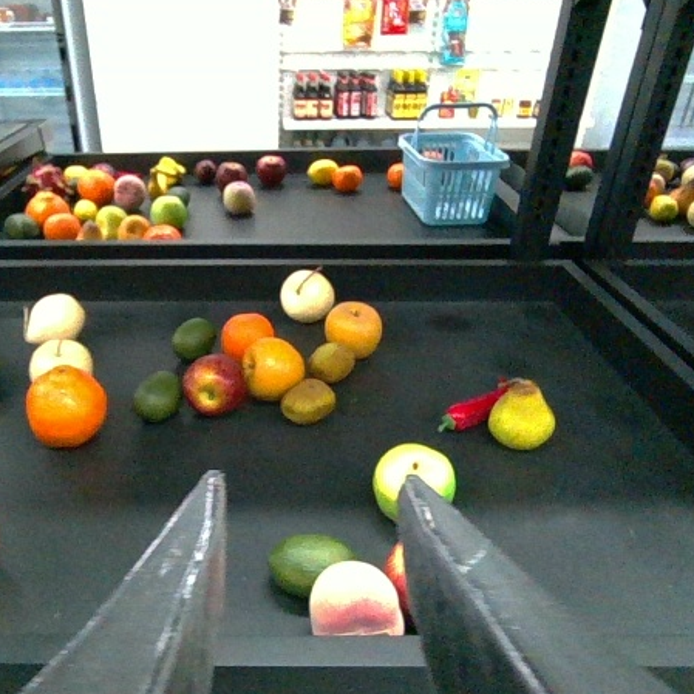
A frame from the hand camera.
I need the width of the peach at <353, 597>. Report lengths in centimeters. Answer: Roughly 7 centimeters.
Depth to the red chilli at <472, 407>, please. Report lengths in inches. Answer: The camera is 31 inches from the red chilli at <472, 407>.
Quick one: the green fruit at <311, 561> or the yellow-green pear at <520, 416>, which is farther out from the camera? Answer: the yellow-green pear
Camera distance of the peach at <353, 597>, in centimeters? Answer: The peach at <353, 597> sits about 50 centimeters away.
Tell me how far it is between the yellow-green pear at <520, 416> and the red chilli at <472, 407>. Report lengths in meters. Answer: Estimated: 0.07 meters.
